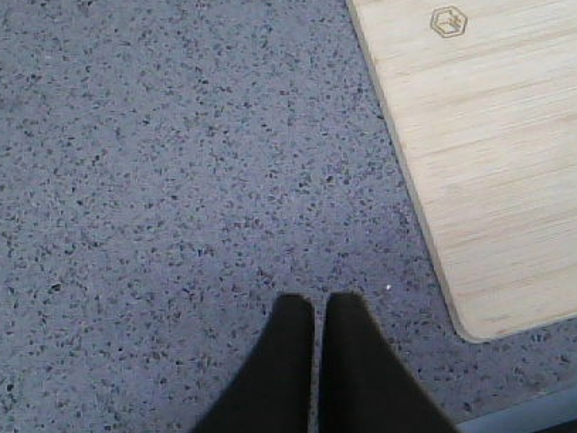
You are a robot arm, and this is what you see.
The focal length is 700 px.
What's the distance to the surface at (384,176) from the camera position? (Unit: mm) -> 318 millimeters
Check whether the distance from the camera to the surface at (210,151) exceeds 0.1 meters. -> Yes
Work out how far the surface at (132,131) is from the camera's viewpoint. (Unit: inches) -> 13.0 inches
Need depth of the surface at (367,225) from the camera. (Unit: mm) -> 312 millimeters
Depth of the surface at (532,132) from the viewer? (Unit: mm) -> 302 millimeters
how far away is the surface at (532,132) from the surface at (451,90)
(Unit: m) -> 0.040 meters
